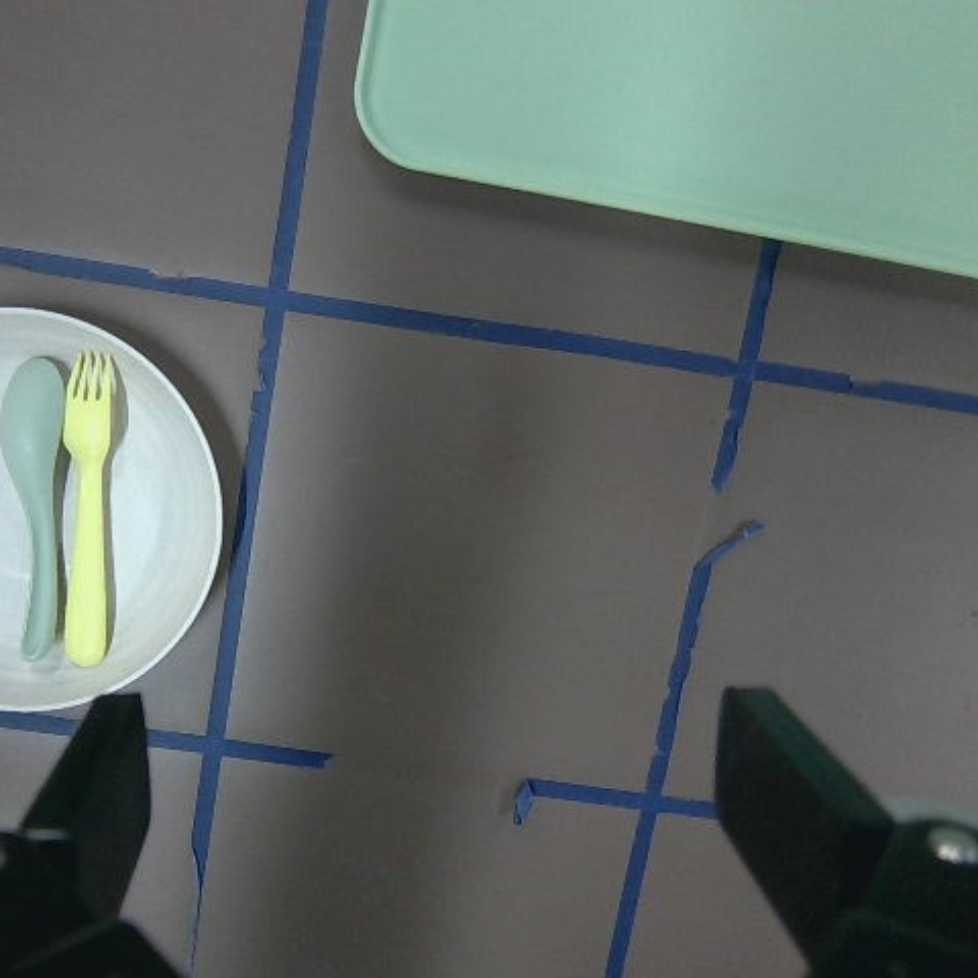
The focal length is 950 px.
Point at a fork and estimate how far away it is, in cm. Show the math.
Location: (88, 402)
Edges: (81, 665), (91, 353)
Apparent size = √((91 - 81)² + (665 - 353)²) = 312 px
Physical size ≈ 15.7 cm
Distance = focal length · physical size / apparent size = 950 · 15.7 / 312 = 47.8 cm
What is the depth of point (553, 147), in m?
0.461
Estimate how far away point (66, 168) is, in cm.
46.3
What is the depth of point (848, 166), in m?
0.465
